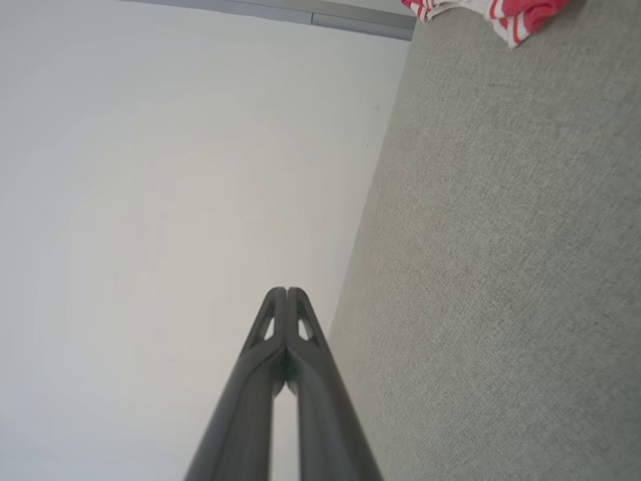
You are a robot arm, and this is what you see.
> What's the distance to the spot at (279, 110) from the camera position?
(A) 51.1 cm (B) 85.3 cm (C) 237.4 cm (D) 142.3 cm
(A) 51.1 cm
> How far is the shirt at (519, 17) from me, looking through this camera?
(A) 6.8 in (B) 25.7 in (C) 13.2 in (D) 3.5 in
(A) 6.8 in
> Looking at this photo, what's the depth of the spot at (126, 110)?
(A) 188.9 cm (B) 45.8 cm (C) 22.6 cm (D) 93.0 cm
(B) 45.8 cm
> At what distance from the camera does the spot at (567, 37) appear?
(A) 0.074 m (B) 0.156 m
(B) 0.156 m
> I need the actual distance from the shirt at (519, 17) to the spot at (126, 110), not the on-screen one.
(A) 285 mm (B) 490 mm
(B) 490 mm
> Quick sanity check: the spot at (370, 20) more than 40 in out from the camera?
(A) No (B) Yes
(A) No
